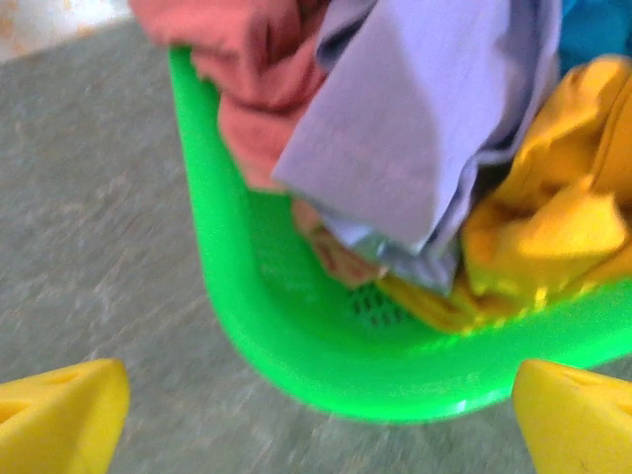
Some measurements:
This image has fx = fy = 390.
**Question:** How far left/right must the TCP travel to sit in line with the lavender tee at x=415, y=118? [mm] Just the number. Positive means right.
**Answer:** 28

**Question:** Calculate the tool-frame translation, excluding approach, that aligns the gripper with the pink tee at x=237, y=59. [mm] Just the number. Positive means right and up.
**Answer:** [-35, 68]

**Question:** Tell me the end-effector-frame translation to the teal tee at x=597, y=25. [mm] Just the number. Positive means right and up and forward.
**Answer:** [117, 81, 115]

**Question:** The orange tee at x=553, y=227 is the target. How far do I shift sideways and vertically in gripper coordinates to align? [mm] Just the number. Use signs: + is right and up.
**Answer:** [74, 21]

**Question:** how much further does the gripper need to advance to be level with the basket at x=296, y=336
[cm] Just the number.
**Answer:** 3.0

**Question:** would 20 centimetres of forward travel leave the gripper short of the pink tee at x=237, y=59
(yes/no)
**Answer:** no

